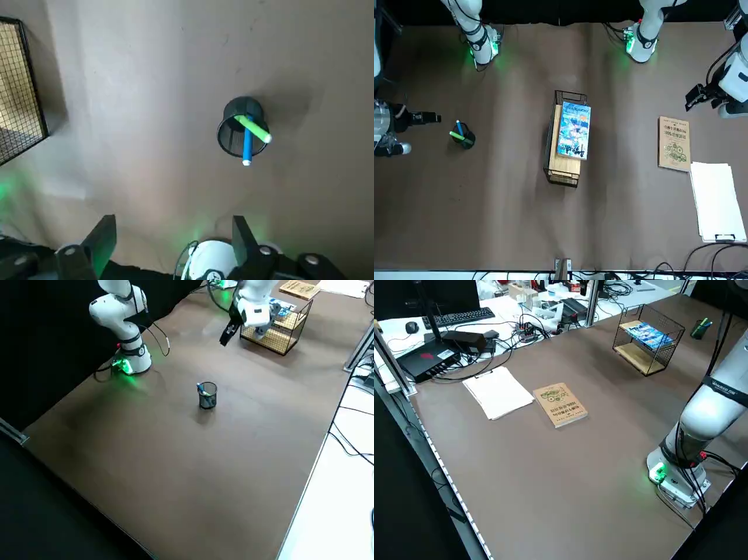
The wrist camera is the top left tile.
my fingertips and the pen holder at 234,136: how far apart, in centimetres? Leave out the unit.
34.7

